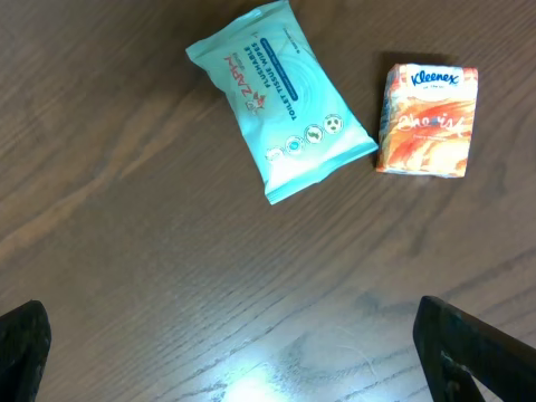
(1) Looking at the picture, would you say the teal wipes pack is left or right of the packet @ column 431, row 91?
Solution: left
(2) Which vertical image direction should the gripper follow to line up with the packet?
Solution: up
